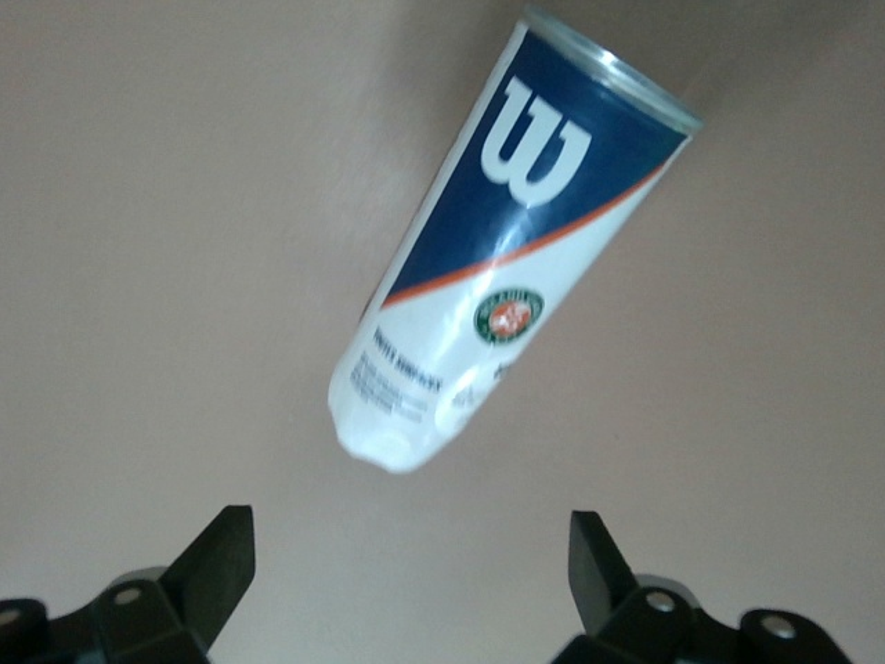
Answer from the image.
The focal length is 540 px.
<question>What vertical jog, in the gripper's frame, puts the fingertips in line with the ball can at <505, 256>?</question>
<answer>3.5 in up</answer>
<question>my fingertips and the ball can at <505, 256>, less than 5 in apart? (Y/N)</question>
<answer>Y</answer>
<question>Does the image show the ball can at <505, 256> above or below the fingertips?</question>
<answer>above</answer>
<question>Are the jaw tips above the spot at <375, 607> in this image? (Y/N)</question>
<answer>Y</answer>
